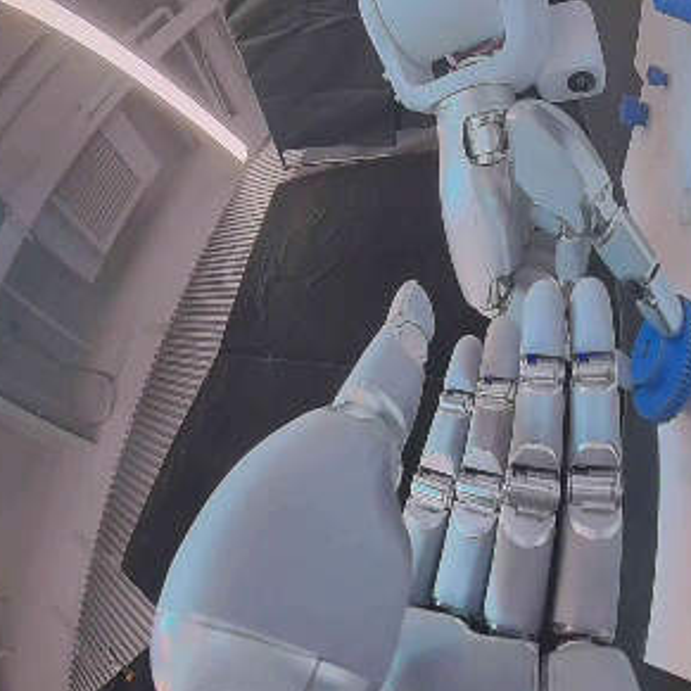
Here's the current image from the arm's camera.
Please report the distance between the lens and the surface at (250,281). [inches] Digits only.
Answer: 48
The surface at (169,499) closer than 20 inches to the lens?
Answer: No
What's the camera depth reading for the surface at (248,397) (inches)? Digits only.
Answer: 39
Say the depth of the surface at (426,200). [inches] Digits only.
Answer: 39
what's the real distance the surface at (248,397) to the surface at (124,487)
[inches] Digits only.
Answer: 32
